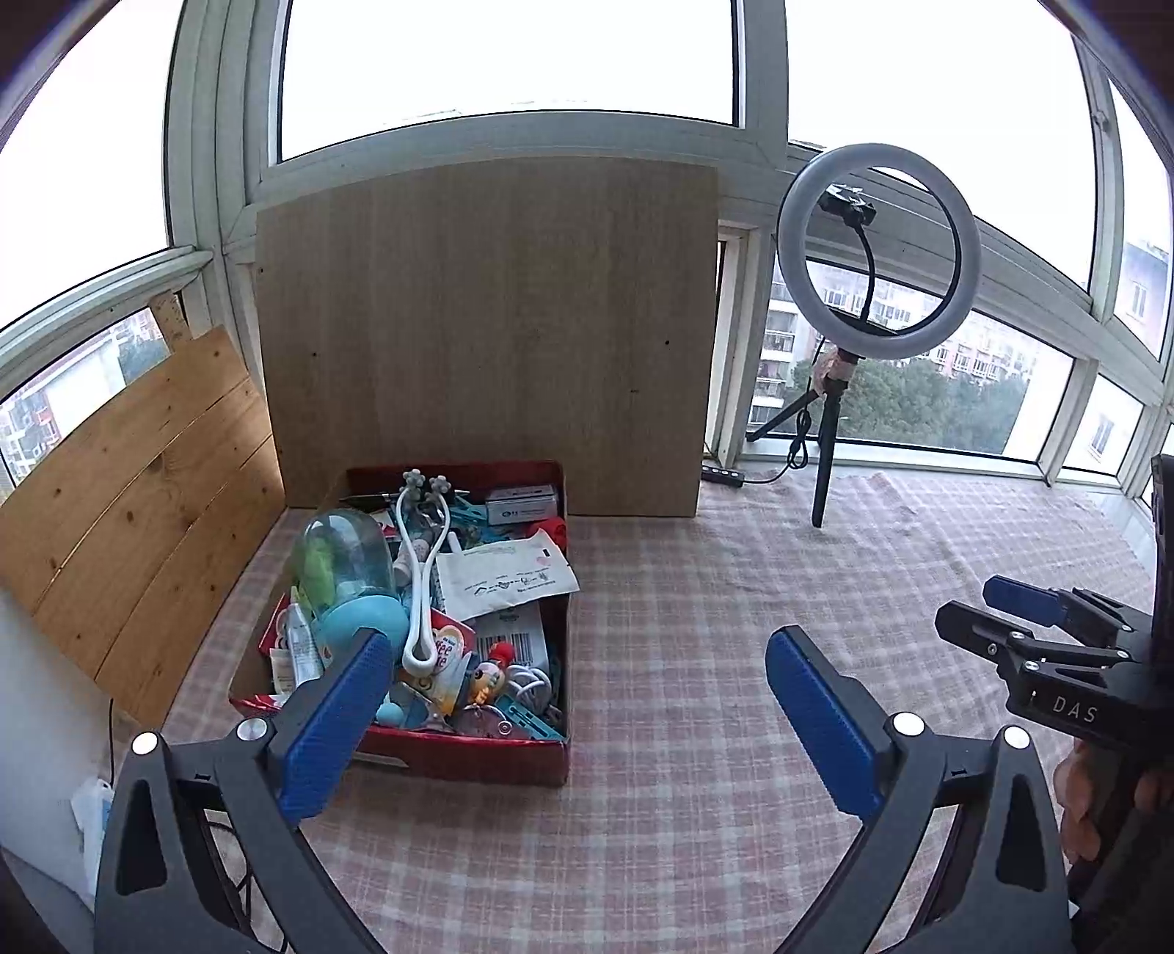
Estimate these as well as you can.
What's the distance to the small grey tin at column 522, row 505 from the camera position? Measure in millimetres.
412 millimetres
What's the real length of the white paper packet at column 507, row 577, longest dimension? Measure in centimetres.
9.7 centimetres
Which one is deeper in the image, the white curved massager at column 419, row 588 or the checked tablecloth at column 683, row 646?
The checked tablecloth
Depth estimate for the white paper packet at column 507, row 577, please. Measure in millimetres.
321 millimetres
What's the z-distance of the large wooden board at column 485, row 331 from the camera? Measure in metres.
0.448 metres
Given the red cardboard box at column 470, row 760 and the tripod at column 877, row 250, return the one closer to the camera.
The red cardboard box
